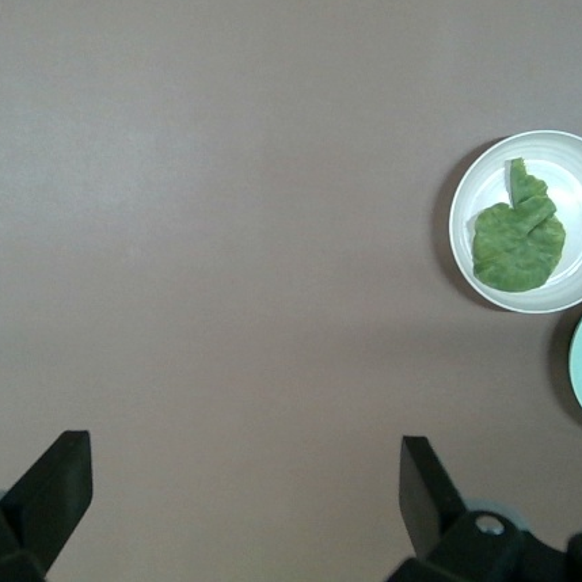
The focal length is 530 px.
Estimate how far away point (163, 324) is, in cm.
60.0
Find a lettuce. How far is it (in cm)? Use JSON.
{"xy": [516, 236], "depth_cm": 57.1}
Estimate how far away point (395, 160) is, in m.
0.582
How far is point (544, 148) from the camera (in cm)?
56.6
